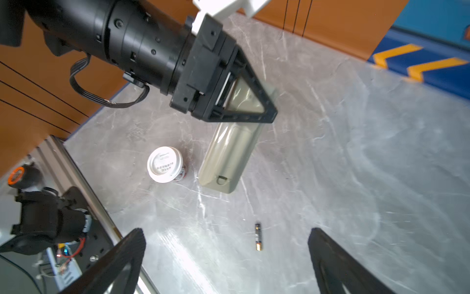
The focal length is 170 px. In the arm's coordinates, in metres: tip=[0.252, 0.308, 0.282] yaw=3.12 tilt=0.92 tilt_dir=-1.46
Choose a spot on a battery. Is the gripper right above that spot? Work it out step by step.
Battery: pixel (257, 225)
Where the gripper would land: (249, 228)
Error right in the image ~ 0.017 m
Error up in the image ~ 0.006 m
Image right, in the arm's axes = (cos(yaw), sin(yaw)) = (cos(3.12), sin(3.12)) = (-1.000, 0.022)
Image up, in the arm's axes = (-sin(yaw), cos(yaw)) = (-0.022, -1.000)
Move = error right * image right + error up * image up = 0.017 * (-1.000, 0.022) + 0.006 * (-0.022, -1.000) = (-0.017, -0.006) m
Goal = tip + move = (0.252, 0.308) + (-0.017, -0.006) = (0.235, 0.302) m
Distance to move = sqrt((-0.017)**2 + (-0.006)**2) = 0.018 m
Lined up (within 0.02 m)? 0.018 < 0.02, so yes
